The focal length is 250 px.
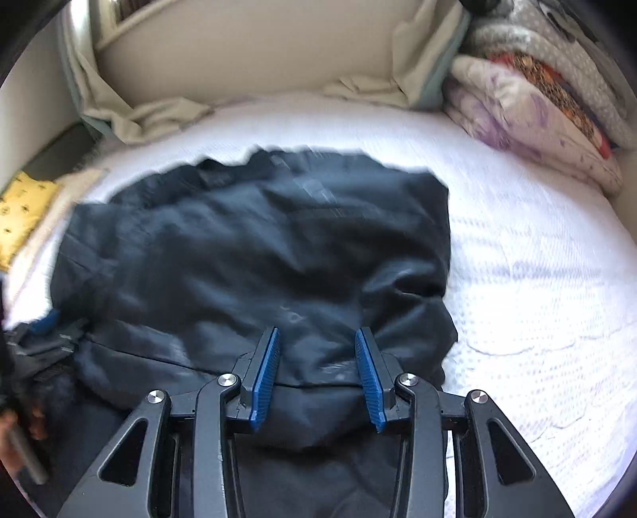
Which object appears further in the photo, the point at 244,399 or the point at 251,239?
the point at 251,239

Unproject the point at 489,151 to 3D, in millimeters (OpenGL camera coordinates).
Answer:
(333, 231, -336)

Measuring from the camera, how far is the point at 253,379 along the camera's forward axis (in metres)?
0.078

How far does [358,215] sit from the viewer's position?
0.543 feet

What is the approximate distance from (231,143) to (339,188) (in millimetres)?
353

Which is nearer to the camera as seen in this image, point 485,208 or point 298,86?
point 485,208

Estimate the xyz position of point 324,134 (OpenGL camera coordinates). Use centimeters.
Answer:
(1.9, 24.8, -39.2)

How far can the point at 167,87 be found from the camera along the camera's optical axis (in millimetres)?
575

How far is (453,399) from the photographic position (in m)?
0.067

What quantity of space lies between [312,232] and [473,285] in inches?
5.76

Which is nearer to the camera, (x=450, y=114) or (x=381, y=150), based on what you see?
(x=381, y=150)

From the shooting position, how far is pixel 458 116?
1.379ft

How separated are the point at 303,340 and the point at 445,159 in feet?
1.128

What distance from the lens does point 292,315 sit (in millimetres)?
147

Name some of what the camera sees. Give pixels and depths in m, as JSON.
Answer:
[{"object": "jacket", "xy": [259, 259], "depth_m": 0.163}]

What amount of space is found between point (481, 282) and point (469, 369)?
0.272 feet

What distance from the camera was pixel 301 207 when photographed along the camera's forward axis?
18.1cm

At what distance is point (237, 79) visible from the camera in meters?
0.596
